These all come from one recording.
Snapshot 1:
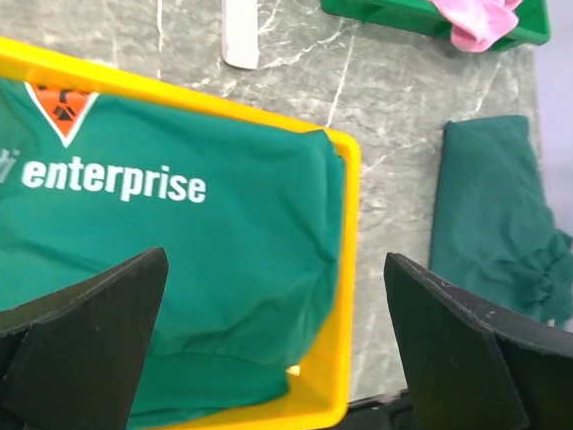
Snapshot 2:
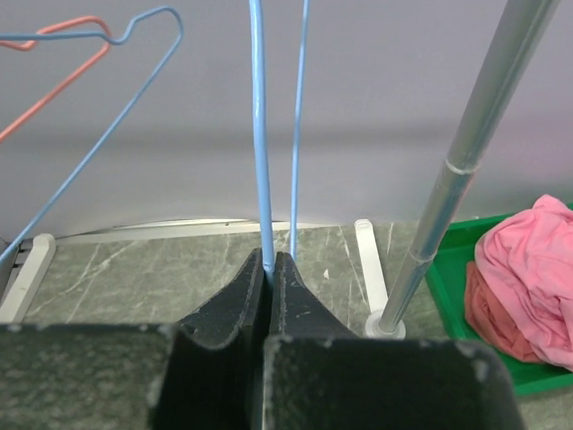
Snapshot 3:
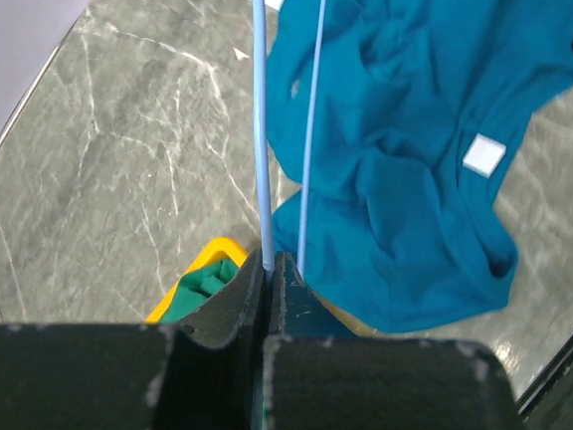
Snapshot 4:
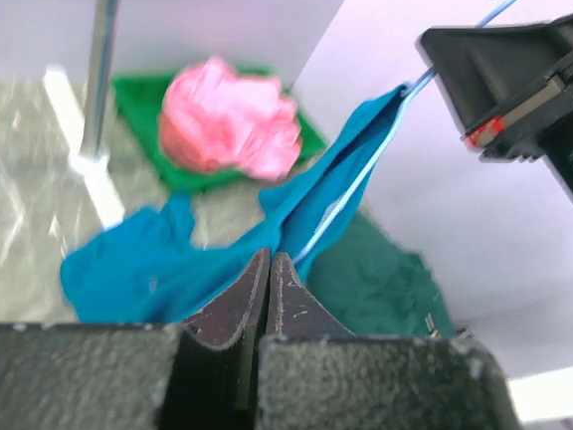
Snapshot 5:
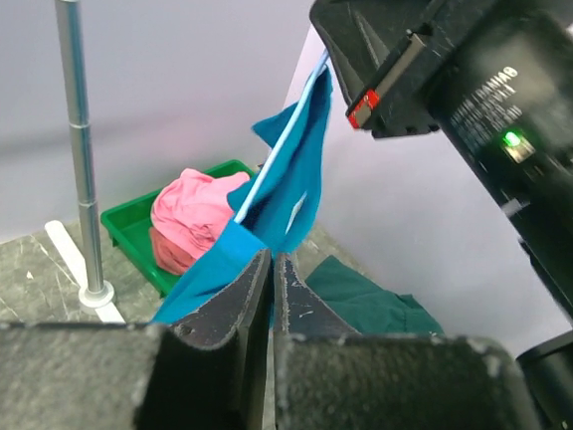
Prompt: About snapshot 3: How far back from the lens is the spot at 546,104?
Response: Roughly 323 mm.

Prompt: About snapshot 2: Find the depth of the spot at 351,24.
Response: Roughly 411 mm.

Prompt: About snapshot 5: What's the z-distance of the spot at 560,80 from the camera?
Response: Roughly 131 mm.

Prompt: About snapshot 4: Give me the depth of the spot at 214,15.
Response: Roughly 729 mm.

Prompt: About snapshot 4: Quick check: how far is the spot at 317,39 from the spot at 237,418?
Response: Roughly 968 mm.

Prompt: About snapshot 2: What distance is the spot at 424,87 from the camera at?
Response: Roughly 473 mm.

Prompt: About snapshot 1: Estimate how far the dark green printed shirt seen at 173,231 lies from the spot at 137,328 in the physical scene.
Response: Roughly 166 mm.

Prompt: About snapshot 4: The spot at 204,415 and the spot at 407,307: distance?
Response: Roughly 699 mm.

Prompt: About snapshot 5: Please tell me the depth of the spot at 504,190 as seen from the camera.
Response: Roughly 152 mm.

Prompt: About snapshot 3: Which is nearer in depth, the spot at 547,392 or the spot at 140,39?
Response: The spot at 547,392.

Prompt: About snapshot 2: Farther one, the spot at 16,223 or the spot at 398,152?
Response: The spot at 16,223.

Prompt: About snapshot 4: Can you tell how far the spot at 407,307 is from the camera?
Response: Roughly 695 mm.

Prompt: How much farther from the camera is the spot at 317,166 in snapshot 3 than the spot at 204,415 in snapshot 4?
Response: 285 mm.

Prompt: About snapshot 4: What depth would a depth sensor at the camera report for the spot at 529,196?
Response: Roughly 660 mm.

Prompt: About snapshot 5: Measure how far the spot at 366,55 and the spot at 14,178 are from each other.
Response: Roughly 686 mm.

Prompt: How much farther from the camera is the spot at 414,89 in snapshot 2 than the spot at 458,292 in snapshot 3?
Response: 156 mm.

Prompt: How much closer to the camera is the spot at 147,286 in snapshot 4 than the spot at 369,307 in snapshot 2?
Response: 113 mm.

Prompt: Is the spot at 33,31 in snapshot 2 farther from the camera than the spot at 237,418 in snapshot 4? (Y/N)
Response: Y.

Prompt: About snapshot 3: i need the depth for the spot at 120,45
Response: Roughly 525 mm.

